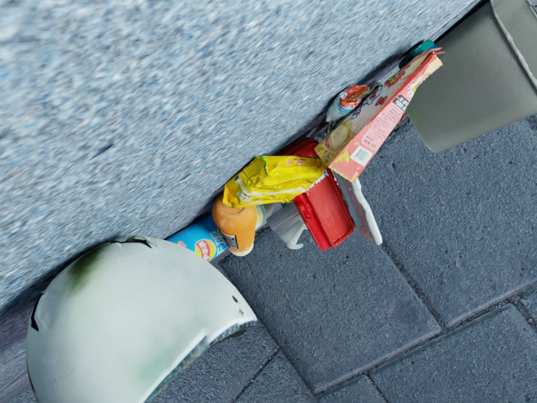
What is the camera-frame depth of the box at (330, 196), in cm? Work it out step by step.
Edges: (268, 222), (376, 223)
True span across the line of sight ~ 17.0 cm
Span in the image = sqrt((376 - 268)**2 + (223 - 222)**2) = 108 px
Focal length ~ 590 px
Depth = focal length * true span / span in the image = 590 * 17.0 / 108 = 92.9 cm
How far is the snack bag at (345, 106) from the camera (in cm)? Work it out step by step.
Edges: (326, 122), (364, 84)
True span across the line of sight ~ 7.1 cm
Span in the image = sqrt((364 - 326)**2 + (122 - 84)**2) = 54 px
Depth = focal length * true span / span in the image = 590 * 7.1 / 54 = 77.6 cm
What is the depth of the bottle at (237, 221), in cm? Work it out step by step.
Edges: (220, 195), (244, 255)
True span across the line of sight ~ 10.2 cm
Span in the image = sqrt((244 - 220)**2 + (255 - 195)**2) = 65 px
Depth = focal length * true span / span in the image = 590 * 10.2 / 65 = 92.6 cm
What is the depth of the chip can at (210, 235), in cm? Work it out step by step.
Edges: (166, 240), (265, 206)
True span across the line of sight ~ 17.5 cm
Span in the image = sqrt((265 - 166)**2 + (240 - 206)**2) = 105 px
Depth = focal length * true span / span in the image = 590 * 17.5 / 105 = 98.3 cm
